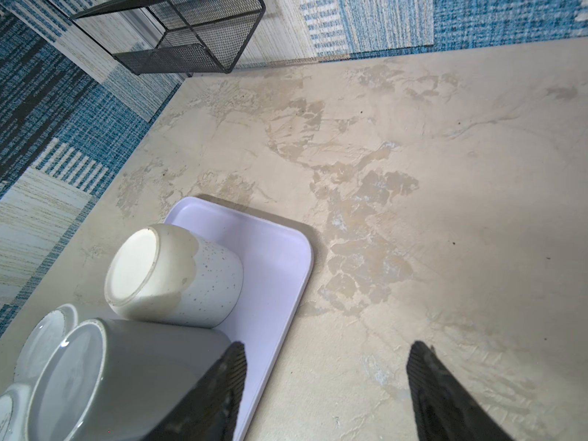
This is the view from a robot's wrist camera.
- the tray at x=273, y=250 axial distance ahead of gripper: 176mm.
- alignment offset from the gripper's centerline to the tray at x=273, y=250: 58mm to the left, 72mm down.
